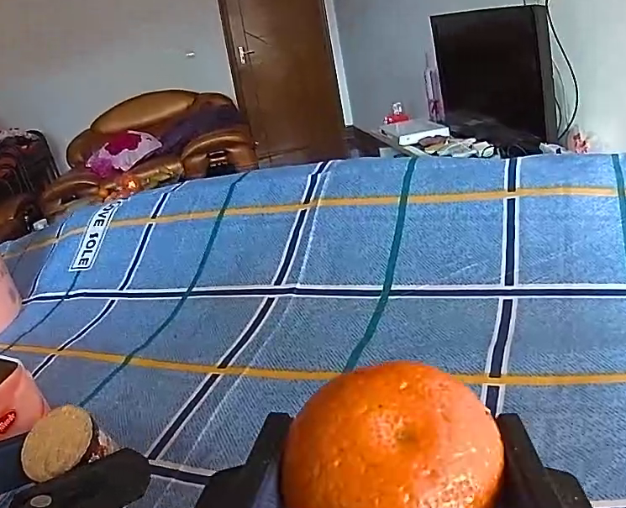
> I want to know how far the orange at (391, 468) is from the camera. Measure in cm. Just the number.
8.5
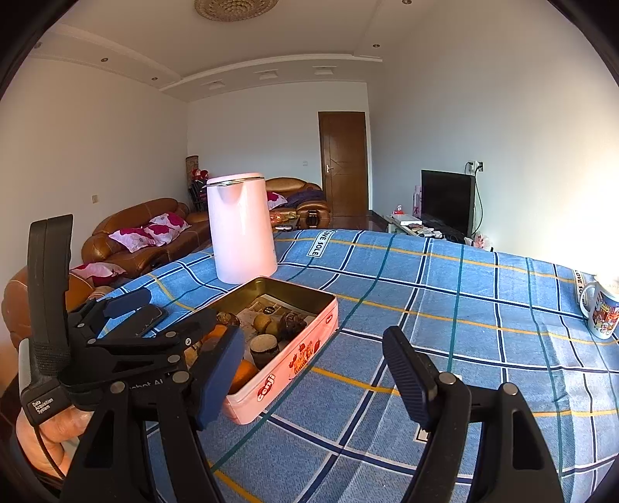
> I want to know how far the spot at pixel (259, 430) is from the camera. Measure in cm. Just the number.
17.9
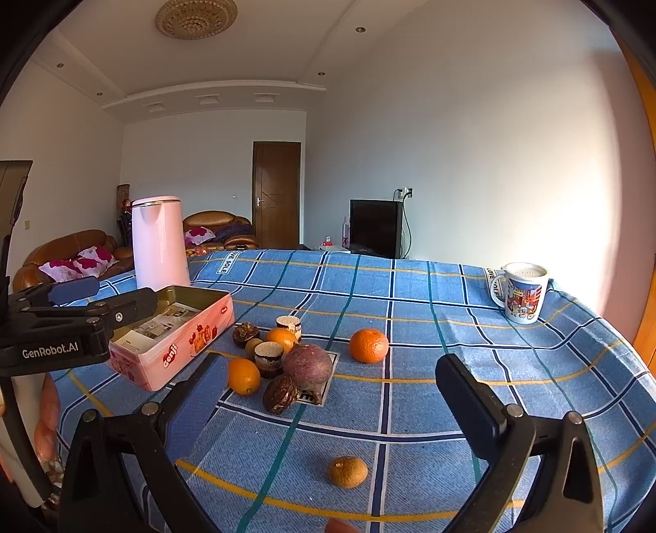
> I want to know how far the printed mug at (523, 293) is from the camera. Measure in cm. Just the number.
34.9
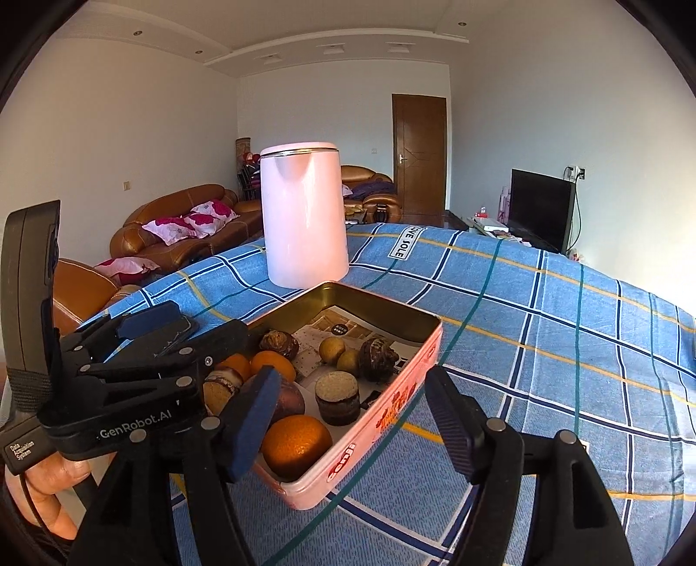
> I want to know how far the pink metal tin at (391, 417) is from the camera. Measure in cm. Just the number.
19.1
